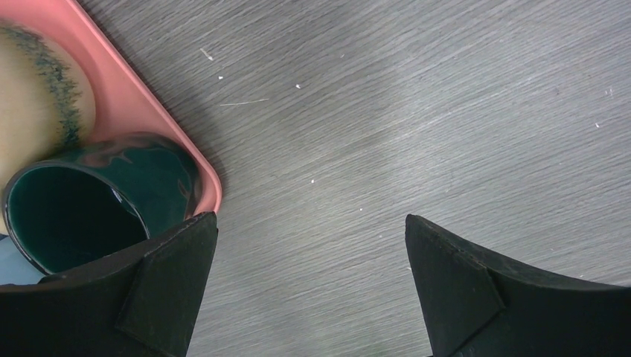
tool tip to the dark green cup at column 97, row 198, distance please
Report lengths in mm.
192
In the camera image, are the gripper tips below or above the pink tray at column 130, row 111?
below
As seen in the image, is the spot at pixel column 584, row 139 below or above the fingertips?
above
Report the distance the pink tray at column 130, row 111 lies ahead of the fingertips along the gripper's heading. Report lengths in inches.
5
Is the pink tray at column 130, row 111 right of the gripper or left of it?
left
